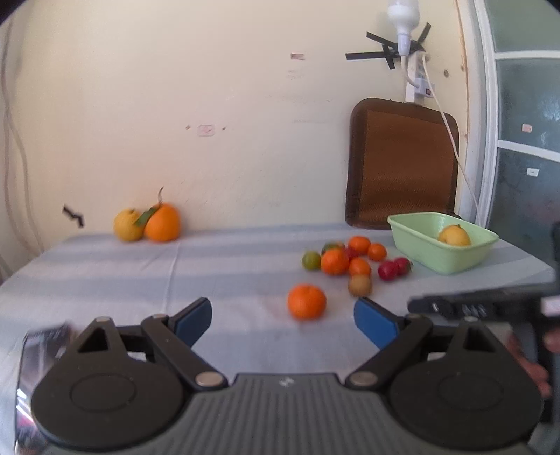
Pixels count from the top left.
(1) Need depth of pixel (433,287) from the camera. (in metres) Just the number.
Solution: 0.321
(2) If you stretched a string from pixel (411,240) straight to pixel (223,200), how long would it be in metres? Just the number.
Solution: 0.399
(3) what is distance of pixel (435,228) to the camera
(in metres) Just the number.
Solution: 0.492
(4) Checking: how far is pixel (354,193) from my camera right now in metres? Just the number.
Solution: 0.613
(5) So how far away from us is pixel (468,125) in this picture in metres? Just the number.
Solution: 0.623
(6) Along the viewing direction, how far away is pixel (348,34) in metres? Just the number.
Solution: 0.475
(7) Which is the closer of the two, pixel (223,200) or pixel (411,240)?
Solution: pixel (411,240)
